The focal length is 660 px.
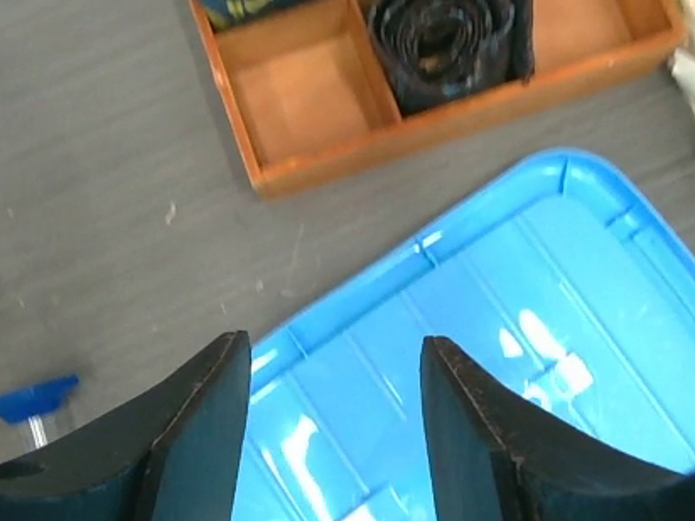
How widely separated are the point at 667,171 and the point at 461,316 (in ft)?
0.527

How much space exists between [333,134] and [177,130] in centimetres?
9.9

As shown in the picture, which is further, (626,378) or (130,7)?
(130,7)

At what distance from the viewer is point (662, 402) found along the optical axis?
0.384 metres

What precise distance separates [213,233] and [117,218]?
0.062m

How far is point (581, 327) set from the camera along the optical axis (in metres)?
0.391

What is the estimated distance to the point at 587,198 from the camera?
0.403 m

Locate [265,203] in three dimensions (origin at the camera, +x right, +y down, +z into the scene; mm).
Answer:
(-51, -35, 414)

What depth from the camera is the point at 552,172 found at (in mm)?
404

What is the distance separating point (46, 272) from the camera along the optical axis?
408mm

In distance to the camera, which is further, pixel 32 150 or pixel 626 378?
pixel 32 150

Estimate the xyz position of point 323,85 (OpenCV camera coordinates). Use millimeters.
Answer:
(-15, -111, 420)

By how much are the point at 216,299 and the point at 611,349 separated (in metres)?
0.237

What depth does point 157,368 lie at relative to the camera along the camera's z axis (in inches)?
15.71

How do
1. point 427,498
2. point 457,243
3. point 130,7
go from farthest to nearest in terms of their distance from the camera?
point 130,7 → point 457,243 → point 427,498

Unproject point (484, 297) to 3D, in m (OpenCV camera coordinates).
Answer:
(0.082, 0.022, 0.395)

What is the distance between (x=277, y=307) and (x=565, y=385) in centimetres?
17.7

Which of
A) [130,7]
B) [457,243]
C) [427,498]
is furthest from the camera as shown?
[130,7]

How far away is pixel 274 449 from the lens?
38.3 cm

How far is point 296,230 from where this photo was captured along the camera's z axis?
41.1 cm

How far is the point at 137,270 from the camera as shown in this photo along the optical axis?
0.408 metres

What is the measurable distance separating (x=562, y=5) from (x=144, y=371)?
13.63 inches

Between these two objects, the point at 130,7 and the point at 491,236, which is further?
the point at 130,7
